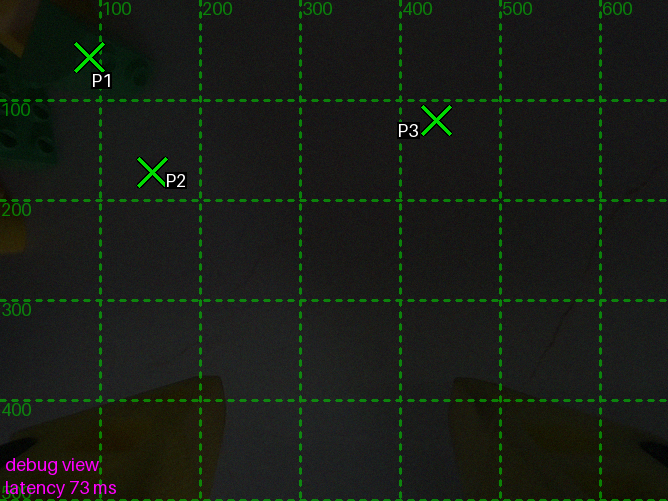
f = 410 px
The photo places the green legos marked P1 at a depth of 14.9cm.
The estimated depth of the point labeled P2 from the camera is 17.8cm.
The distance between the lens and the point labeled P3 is 13.3cm.
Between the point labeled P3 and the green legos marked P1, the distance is 12.7cm.
